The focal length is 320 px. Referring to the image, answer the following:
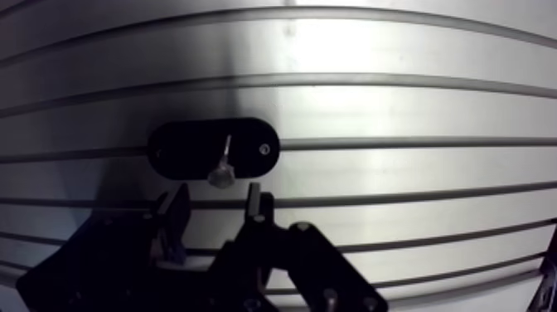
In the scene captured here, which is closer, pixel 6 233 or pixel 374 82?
pixel 374 82

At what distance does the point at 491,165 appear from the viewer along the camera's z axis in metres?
0.246

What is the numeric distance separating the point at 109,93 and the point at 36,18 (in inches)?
4.29

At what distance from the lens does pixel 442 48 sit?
212 millimetres

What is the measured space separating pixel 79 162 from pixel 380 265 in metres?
0.300

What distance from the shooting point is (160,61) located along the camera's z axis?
0.221 m

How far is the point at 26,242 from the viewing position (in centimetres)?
28.9

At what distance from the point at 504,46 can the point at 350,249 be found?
234 millimetres

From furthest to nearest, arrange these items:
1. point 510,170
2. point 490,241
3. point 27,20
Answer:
point 490,241 → point 510,170 → point 27,20

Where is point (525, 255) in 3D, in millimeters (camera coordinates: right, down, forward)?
(305, 111, 285)

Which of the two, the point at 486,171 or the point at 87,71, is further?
the point at 486,171

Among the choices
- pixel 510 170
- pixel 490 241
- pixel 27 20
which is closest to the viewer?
pixel 27 20

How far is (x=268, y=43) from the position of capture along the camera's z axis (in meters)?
0.216

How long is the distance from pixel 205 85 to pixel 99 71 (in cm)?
9.3

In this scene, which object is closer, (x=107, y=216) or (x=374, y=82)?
(x=374, y=82)

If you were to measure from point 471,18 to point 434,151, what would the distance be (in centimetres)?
11.8

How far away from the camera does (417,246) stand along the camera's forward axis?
277 mm

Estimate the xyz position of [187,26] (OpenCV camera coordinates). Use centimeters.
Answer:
(-6.4, -10.1, 21.2)

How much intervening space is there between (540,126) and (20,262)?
0.621 m

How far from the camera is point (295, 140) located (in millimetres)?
246

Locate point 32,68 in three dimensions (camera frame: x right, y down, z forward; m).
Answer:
(-0.223, -0.089, 0.219)

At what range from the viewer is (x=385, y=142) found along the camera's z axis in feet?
0.802

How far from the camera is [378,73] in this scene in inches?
8.73
